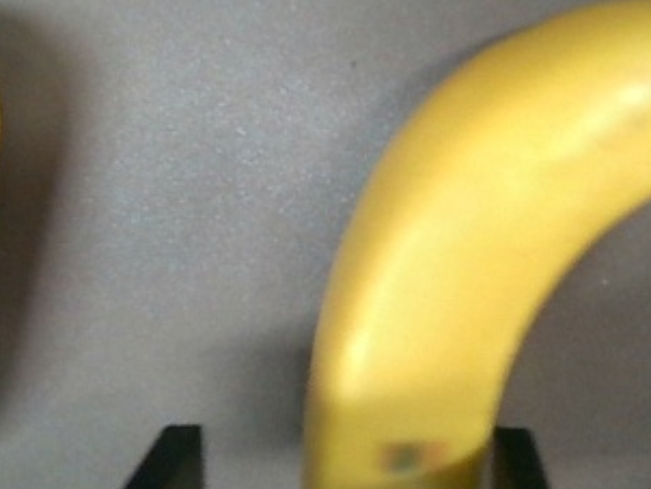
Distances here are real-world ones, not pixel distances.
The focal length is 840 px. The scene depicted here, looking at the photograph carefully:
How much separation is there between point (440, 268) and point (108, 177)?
8.6 cm

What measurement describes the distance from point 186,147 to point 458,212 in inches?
2.80

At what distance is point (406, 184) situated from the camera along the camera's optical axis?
0.469 feet

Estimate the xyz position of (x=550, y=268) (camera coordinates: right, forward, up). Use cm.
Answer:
(3.8, 14.0, -0.4)

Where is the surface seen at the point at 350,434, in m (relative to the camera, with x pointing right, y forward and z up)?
(0.004, 0.144, -0.032)

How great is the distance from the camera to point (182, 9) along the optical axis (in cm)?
17.7

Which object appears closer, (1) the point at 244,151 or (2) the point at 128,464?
(1) the point at 244,151

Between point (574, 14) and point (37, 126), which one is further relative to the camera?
point (37, 126)

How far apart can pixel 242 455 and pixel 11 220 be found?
0.245 feet

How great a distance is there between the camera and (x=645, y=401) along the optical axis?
0.568ft

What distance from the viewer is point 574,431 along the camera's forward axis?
178mm

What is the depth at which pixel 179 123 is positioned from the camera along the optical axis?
182mm

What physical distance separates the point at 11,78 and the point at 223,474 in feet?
0.331

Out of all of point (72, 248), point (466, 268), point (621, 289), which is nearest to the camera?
point (466, 268)

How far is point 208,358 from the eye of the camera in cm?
19.3

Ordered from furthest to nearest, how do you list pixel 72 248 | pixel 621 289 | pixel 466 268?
pixel 72 248, pixel 621 289, pixel 466 268

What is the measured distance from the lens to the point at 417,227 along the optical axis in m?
0.140

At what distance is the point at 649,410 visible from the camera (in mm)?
173

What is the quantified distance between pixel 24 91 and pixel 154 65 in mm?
31

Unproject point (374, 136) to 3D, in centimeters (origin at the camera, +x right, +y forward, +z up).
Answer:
(1.0, 17.4, 2.3)

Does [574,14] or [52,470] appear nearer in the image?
[574,14]

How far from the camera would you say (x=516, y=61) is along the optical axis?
140mm

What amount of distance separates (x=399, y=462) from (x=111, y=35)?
10.8 cm
